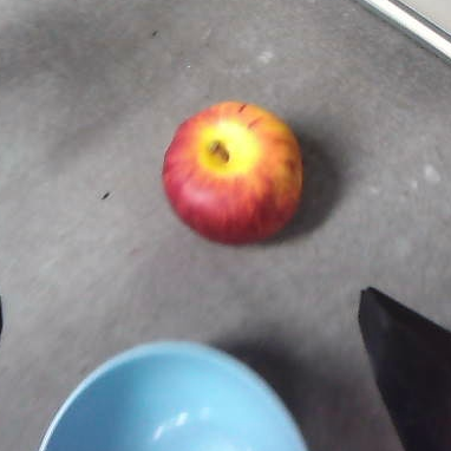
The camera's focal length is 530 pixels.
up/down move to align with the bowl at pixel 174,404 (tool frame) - down 12.7 cm
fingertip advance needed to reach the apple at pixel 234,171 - 13.5 cm
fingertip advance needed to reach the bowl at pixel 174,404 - 10.1 cm
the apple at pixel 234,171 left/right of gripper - right
